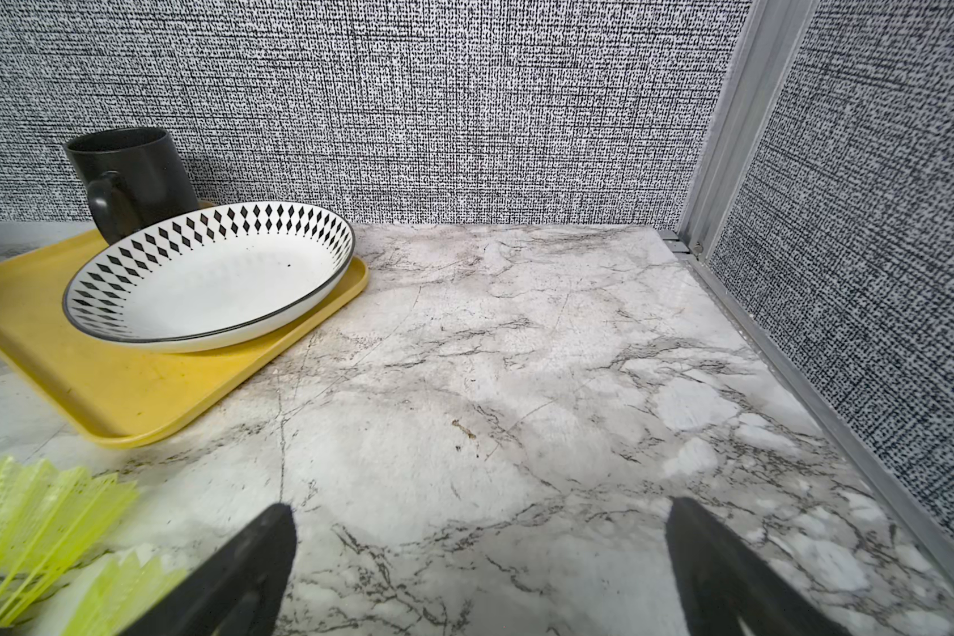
As seen from the wrist camera, should the yellow tray located at column 128, row 395 be pushed left or right so that it lines up with the gripper?
right

Tell me: right or left, which direction moves the gripper away from the neon yellow shuttlecock located at column 30, row 515?
right

Down or up in the picture: which way must the yellow tray located at column 128, row 395 go to end up at the neon yellow shuttlecock located at column 30, row 515?
down

Imagine the robot picked up the yellow tray located at column 128, row 395 and placed it at the neon yellow shuttlecock located at column 30, row 515. Would it have moved the object closer to the camera or farther from the camera?
closer

